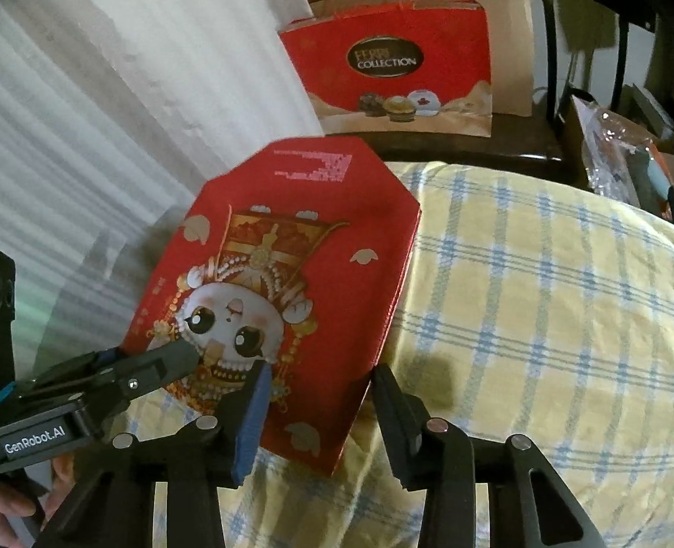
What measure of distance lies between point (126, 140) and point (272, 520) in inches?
13.90

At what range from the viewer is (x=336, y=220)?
0.502 feet

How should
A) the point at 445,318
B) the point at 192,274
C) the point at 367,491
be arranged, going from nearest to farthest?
the point at 367,491 → the point at 445,318 → the point at 192,274

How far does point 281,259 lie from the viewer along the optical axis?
0.15 meters

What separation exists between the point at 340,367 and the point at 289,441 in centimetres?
3.8

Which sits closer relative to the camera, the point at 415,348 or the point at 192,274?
the point at 415,348

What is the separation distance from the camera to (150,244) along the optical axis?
324mm

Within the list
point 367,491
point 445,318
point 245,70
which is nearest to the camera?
point 367,491

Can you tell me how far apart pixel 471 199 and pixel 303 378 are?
5.53 inches

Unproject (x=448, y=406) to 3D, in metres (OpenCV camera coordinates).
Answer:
(0.052, 0.059, 0.117)

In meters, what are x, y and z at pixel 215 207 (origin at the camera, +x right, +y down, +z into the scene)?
(-0.080, -0.045, 0.179)

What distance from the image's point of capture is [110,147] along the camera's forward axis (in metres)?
0.21

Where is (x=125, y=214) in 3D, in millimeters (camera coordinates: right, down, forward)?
(-245, -75, 271)

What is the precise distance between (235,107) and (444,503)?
33.8cm

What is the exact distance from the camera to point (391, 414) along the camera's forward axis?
0.273ft

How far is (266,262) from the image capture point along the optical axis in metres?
0.15

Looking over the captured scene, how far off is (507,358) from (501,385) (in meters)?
0.01

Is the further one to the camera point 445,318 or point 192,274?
point 192,274

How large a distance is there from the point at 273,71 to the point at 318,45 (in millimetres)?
121

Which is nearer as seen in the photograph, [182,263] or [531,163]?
[182,263]

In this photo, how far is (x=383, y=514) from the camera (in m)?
0.10

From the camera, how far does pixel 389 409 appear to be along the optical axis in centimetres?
8.6

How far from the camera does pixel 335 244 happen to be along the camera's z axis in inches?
5.76
